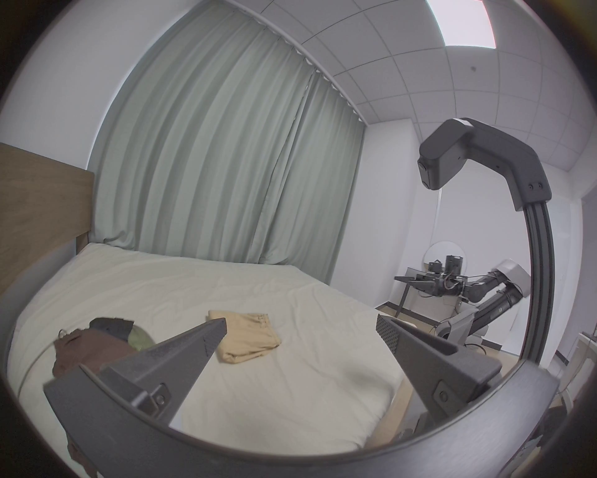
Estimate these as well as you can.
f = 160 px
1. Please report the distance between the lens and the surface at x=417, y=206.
226.0 centimeters
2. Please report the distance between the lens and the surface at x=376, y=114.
202.3 centimeters
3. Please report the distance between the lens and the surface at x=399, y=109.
171.1 centimeters
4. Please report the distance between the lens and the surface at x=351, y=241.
233.0 centimeters
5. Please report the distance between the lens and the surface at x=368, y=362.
53.7 centimeters
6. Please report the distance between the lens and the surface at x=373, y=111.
197.1 centimeters
